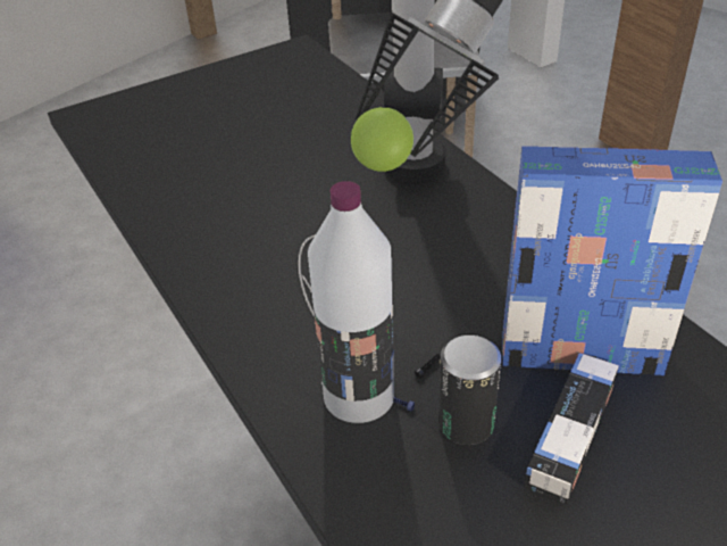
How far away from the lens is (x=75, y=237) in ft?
8.495

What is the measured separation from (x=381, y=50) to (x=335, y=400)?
405 mm

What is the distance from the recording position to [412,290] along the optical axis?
3.794 feet

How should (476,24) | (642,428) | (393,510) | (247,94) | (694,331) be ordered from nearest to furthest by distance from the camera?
(476,24) < (393,510) < (642,428) < (694,331) < (247,94)

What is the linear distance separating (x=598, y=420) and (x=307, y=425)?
34.1 cm

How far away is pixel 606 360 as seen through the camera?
1014 millimetres

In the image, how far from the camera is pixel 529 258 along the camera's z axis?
92.2 centimetres

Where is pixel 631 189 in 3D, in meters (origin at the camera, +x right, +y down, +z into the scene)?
(0.277, -0.086, 0.846)

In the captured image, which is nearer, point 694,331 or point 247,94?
point 694,331

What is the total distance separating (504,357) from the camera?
1.032 meters

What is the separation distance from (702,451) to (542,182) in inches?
14.48

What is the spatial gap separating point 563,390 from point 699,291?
150.3 centimetres

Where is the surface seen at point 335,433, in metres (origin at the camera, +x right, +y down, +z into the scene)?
(-0.033, 0.191, 0.973)

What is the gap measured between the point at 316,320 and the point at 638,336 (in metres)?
0.390

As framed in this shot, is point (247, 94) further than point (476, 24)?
Yes

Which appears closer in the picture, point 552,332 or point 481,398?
point 481,398

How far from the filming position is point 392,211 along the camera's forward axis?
129.8cm

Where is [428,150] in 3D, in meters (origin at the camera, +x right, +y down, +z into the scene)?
(0.107, -0.201, 1.344)

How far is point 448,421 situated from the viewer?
936 millimetres

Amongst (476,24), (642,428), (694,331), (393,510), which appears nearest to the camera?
(476,24)

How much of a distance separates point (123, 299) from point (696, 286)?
1.635 meters

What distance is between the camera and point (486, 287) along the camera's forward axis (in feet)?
3.791

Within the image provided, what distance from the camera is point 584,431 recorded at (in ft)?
3.003
